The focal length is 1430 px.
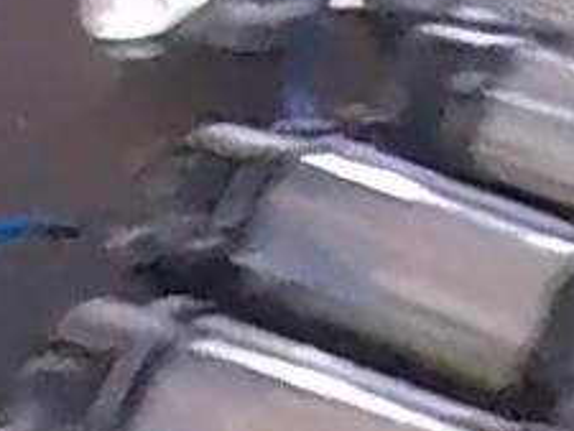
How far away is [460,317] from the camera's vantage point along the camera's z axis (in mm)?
783

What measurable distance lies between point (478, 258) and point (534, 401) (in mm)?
98

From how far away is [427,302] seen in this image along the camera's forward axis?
2.609 ft

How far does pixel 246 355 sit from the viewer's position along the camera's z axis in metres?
0.69

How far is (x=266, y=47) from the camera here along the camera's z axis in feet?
3.68

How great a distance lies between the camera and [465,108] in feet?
2.97

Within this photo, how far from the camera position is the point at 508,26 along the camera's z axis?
3.169ft

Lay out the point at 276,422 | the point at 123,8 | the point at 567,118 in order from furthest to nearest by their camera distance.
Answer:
the point at 123,8 → the point at 567,118 → the point at 276,422

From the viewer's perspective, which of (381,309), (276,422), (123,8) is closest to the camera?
(276,422)

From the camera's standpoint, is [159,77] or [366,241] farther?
[159,77]

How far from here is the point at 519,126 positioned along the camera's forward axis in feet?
2.95

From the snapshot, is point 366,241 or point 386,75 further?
point 386,75

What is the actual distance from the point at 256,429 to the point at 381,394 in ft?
0.21

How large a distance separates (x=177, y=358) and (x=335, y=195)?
170mm

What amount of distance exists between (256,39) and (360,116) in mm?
194

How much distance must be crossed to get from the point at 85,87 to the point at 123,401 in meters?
0.47

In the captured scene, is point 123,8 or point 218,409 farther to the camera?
point 123,8

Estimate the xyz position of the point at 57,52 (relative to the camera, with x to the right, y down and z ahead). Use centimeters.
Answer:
(-17.6, -12.4, 110.4)

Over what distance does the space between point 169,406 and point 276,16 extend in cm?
48.0

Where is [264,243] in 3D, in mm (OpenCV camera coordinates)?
(-13, 16, 839)

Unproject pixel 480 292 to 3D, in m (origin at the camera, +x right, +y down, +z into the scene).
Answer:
(0.106, 0.042, 0.785)

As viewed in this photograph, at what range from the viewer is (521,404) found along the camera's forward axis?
72.3 centimetres

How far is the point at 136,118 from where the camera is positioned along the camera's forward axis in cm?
117.0
